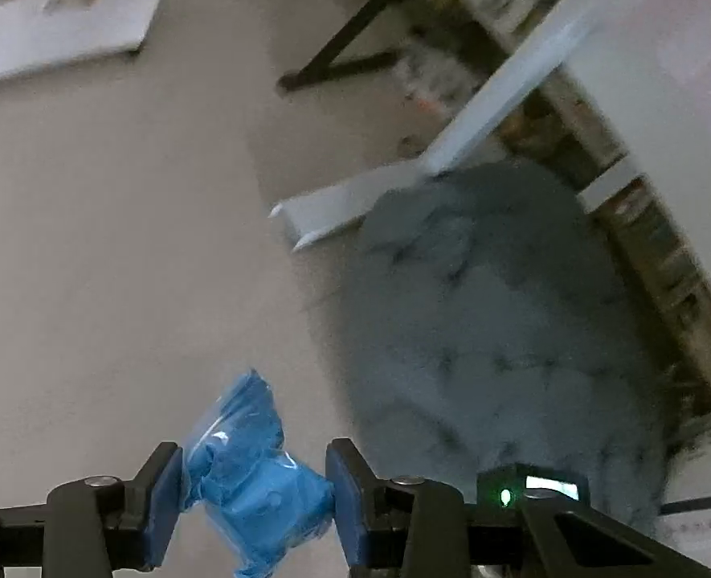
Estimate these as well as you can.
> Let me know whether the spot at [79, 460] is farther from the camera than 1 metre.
No
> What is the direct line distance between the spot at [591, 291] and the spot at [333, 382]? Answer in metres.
Approx. 0.456 metres
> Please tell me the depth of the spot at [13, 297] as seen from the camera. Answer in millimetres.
Approx. 564 millimetres
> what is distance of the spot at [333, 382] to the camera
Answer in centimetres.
Approx. 70.8 centimetres
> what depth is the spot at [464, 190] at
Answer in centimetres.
Approx. 87.4 centimetres
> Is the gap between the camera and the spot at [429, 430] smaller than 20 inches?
No
